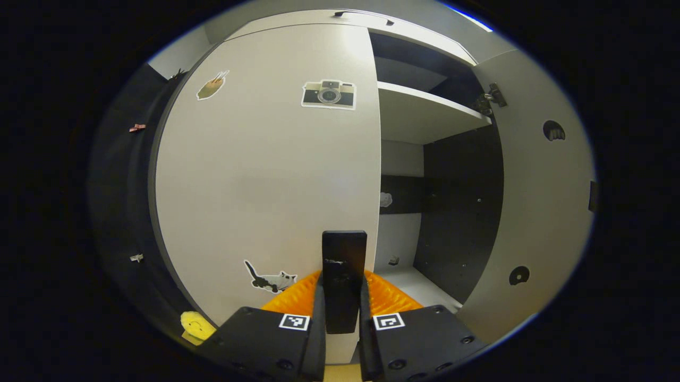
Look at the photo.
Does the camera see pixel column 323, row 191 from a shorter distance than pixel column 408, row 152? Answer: yep
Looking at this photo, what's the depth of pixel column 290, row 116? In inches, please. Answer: About 5.2 inches.
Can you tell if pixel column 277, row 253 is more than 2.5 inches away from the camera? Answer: yep
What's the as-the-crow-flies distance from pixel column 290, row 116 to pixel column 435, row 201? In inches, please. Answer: The distance is about 16.4 inches.
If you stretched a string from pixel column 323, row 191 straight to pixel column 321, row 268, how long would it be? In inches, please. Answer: Straight line: 3.2 inches.
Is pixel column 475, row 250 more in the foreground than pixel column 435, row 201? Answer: yep
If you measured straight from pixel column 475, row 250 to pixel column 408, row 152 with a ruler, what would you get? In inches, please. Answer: Around 13.6 inches, point to point.
